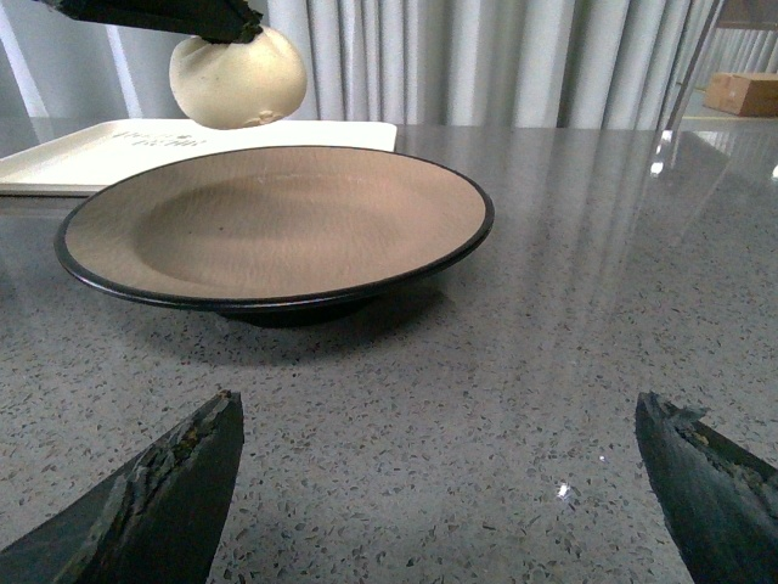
**Question:** Are the gripper fingertips closer than 32 centimeters to the plate @ x=287, y=228? (yes/no)
**Answer:** yes

